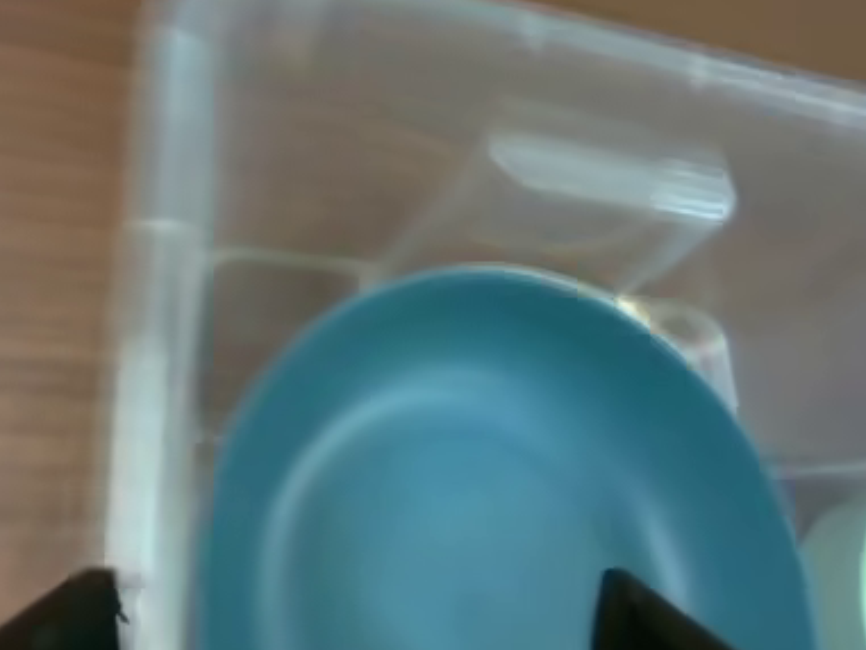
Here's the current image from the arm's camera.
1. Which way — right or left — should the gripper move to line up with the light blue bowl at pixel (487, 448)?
right
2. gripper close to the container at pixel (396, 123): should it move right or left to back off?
left
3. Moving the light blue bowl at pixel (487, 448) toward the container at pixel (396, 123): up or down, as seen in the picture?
up
